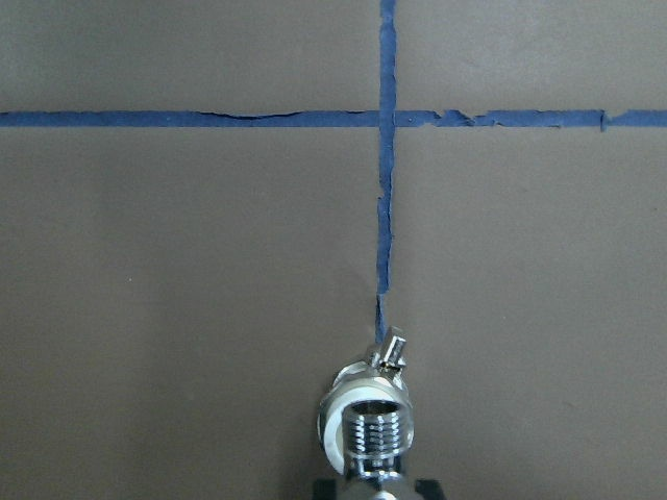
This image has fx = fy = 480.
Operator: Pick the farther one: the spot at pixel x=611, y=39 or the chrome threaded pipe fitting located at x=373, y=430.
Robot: spot at pixel x=611, y=39
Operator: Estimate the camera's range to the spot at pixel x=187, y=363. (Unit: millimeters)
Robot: 295
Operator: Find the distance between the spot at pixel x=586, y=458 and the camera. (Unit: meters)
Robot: 0.276
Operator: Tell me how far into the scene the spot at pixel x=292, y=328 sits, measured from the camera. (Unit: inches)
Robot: 11.4
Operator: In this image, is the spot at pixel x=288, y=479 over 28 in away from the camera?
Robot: No
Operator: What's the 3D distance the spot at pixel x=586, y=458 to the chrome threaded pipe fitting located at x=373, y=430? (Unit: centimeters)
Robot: 14.7
